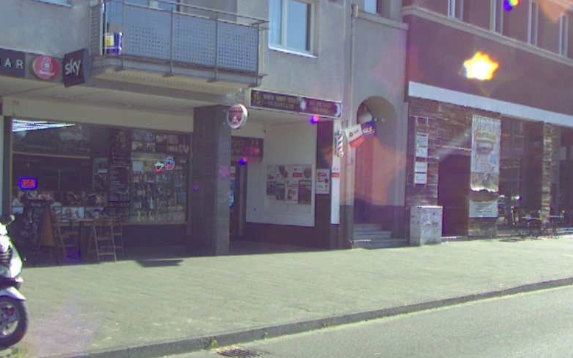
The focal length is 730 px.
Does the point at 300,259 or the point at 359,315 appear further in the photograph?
the point at 300,259

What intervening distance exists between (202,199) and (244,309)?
22.7ft

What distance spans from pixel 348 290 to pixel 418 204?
9.92 meters

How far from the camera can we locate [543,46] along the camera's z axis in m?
26.7

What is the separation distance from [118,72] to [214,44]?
6.42ft

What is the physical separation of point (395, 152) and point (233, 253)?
7.13m

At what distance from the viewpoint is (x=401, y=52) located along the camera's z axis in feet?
67.2

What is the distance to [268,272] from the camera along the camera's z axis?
12.6m

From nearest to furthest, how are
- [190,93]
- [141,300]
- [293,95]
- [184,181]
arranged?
[141,300], [190,93], [293,95], [184,181]

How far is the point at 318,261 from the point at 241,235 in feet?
19.0

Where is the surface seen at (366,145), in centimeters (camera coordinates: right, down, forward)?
(221, -91, 2174)

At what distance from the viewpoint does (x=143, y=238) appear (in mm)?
16887

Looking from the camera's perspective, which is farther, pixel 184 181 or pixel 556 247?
pixel 556 247

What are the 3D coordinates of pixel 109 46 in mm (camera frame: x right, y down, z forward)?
(-3227, -2351, 13083)

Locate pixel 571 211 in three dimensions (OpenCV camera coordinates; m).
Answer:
(11.44, 1.30, 32.37)

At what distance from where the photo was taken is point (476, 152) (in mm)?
23363

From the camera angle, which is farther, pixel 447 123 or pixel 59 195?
pixel 447 123

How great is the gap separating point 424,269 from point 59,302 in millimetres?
7812

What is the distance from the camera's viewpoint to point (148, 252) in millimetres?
14732

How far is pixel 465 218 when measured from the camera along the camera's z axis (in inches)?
923

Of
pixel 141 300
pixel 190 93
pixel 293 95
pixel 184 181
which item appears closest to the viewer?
pixel 141 300

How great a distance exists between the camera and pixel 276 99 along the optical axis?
53.3 ft

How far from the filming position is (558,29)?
27.7 metres
